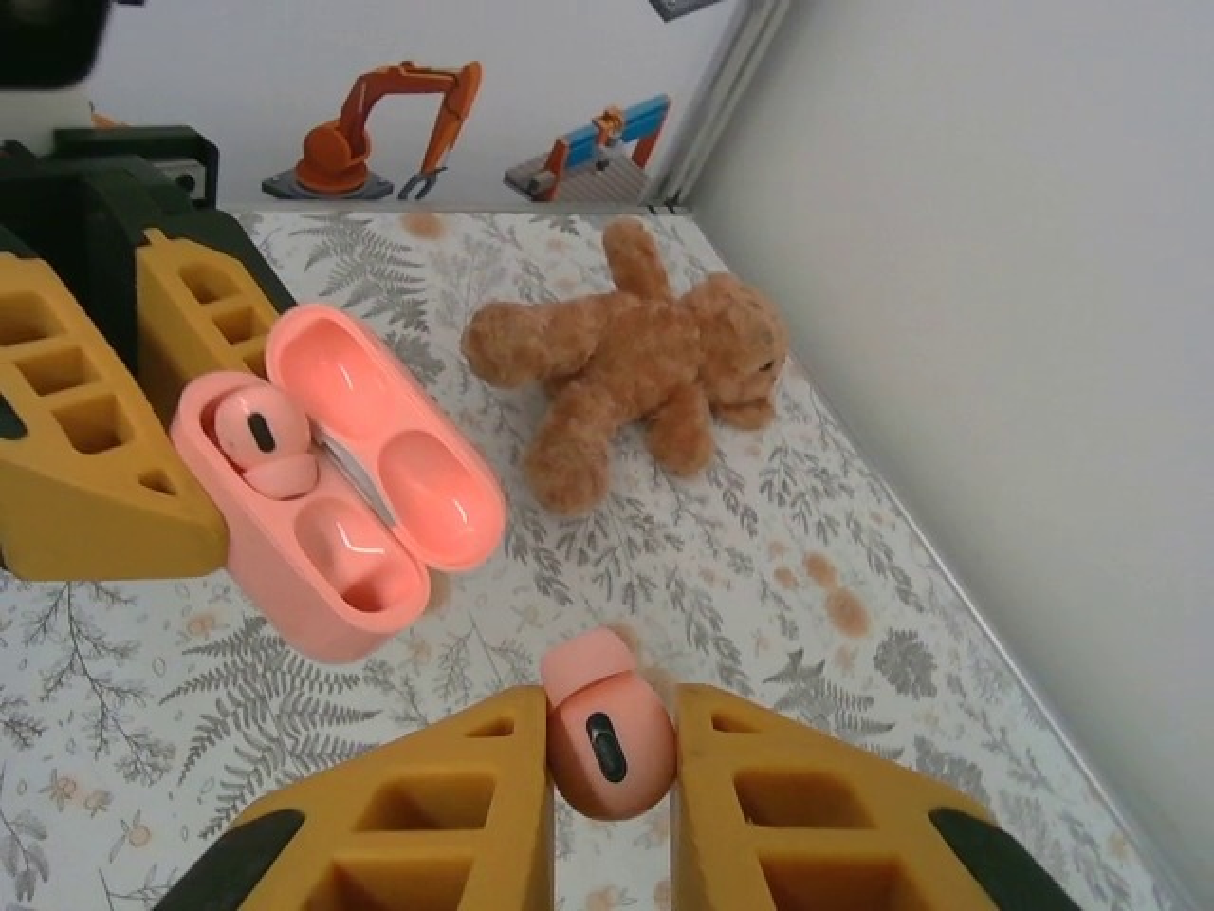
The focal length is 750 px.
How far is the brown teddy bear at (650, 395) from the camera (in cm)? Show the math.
Real size ≈ 16.6 cm
Opposite edges: (585, 296), (700, 470)
Size in pixels = sqrt((700 - 585)^2 + (470 - 296)^2) = 209 px
Depth = focal length * real size / size in pixels = 750 * 16.6 / 209 = 59.6 cm
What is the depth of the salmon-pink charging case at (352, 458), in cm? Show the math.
Real size ≈ 5.0 cm
Opposite edges: (228, 564), (428, 395)
Size in pixels = sqrt((428 - 228)^2 + (564 - 395)^2) = 262 px
Depth = focal length * real size / size in pixels = 750 * 5.0 / 262 = 14.3 cm
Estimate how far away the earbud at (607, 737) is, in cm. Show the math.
Real size ≈ 2.1 cm
Opposite edges: (569, 642), (638, 815)
Size in pixels = sqrt((638 - 569)^2 + (815 - 642)^2) = 186 px
Depth = focal length * real size / size in pixels = 750 * 2.1 / 186 = 8.5 cm
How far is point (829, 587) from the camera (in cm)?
61.0
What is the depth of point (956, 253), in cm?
67.5
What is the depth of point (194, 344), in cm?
15.5
